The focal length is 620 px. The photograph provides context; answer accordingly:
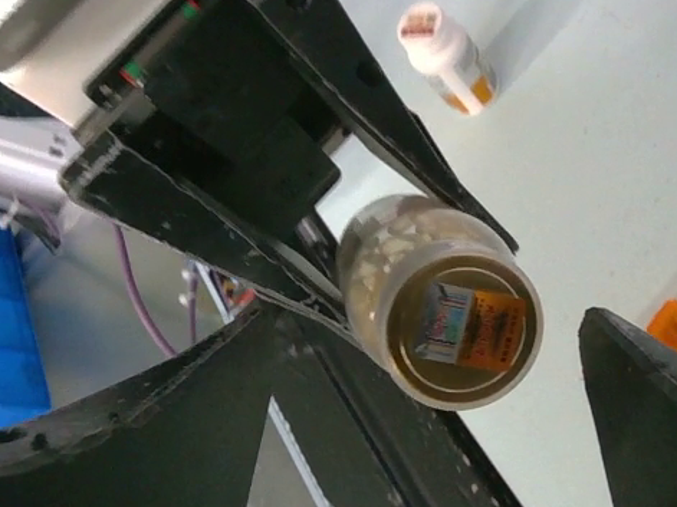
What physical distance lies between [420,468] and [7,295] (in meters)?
0.598

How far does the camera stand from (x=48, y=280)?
33.24 inches

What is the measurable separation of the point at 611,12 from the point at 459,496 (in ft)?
1.340

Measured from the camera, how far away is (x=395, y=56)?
2.013 feet

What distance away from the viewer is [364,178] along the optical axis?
0.592m

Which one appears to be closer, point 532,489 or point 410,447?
point 532,489

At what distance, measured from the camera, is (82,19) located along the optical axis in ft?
0.582

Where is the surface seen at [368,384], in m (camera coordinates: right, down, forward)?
(0.027, 0.109, 0.521)

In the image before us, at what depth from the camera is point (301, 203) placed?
25.1 centimetres

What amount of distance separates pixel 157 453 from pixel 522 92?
1.627 feet

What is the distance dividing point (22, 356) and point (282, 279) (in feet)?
2.212

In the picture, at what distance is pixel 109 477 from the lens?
0.076m

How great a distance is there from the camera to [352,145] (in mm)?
612

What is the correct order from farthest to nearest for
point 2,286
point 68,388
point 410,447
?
point 2,286 → point 68,388 → point 410,447

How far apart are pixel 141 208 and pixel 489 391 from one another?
0.111 metres

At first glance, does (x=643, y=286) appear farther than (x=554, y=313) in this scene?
No

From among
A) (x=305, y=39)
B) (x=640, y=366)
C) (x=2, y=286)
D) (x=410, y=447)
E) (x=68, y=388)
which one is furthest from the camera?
(x=2, y=286)

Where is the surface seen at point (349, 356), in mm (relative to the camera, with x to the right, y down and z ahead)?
(12, 89, 540)

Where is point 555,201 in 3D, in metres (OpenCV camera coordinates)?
(0.172, -0.041, 0.470)

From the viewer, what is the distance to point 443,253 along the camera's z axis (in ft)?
0.461

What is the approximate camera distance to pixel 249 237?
0.668ft

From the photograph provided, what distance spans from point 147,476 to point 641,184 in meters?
0.437
